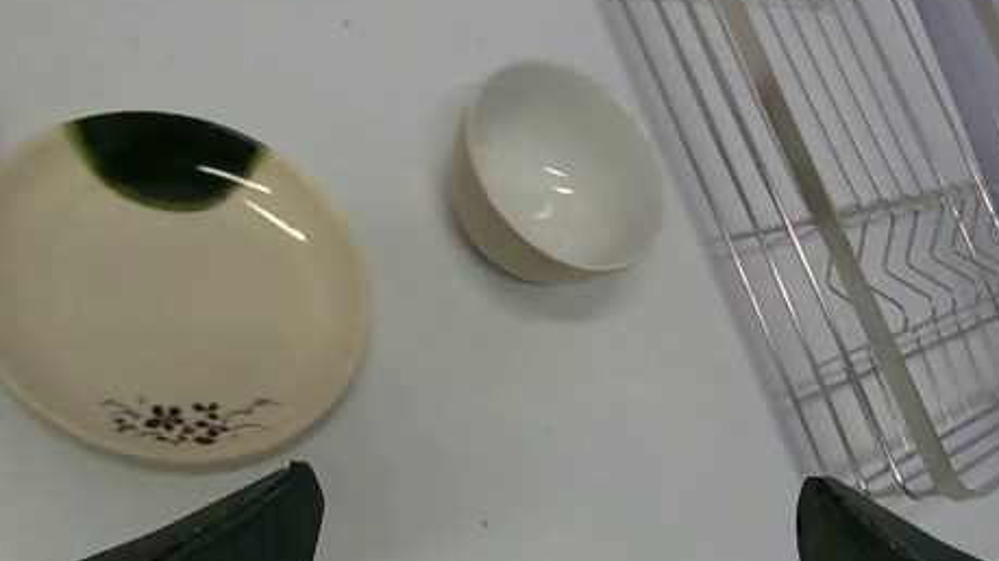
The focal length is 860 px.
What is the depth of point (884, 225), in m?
0.672
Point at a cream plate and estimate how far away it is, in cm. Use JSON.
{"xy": [168, 288], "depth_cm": 35.3}
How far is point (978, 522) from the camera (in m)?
0.627
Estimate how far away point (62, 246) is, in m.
0.334
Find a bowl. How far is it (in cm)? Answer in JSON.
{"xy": [556, 172], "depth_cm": 49.5}
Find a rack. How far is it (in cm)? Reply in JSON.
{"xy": [908, 238], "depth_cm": 68.7}
